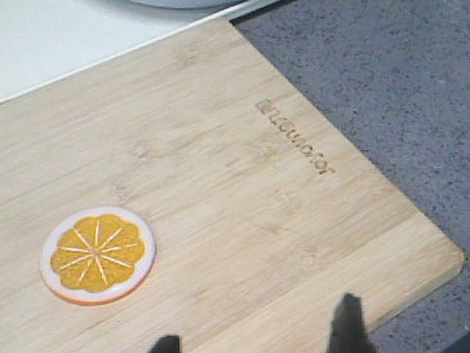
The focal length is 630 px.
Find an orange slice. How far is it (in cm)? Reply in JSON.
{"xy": [100, 254], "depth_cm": 32.3}
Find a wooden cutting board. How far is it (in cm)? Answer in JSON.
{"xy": [271, 216], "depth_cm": 34.2}
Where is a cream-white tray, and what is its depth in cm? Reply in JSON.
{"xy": [30, 27], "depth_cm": 44.7}
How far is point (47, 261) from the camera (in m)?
0.320
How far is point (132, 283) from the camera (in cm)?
31.4
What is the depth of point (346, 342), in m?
0.116
